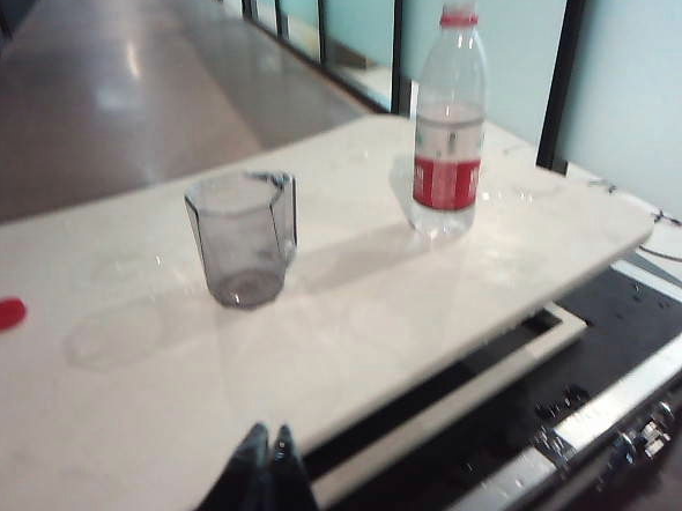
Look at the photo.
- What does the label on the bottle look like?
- It has a whitish upper part and a red band with white markings along the bottom.
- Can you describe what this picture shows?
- A dark gripper reaches in over a white table holding a clear grey cup with a handle and a plastic bottle, with a shiny floor and glass panels behind.
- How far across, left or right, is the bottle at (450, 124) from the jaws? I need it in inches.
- 5 inches to the right
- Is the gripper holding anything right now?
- No, nothing
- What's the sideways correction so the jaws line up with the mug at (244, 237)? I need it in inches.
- 2 inches to the left
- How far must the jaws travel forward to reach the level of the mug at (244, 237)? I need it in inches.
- roughly 12 inches
